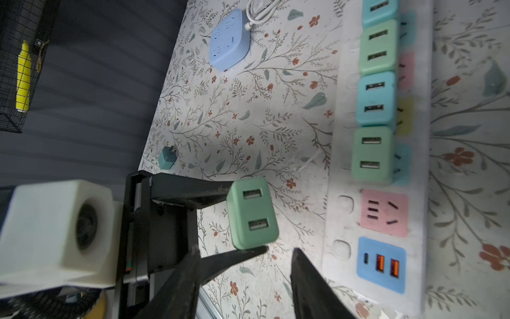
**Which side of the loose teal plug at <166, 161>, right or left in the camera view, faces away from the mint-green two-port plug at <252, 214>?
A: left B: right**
A

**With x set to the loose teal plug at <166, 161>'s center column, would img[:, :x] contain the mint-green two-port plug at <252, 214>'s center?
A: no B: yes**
A

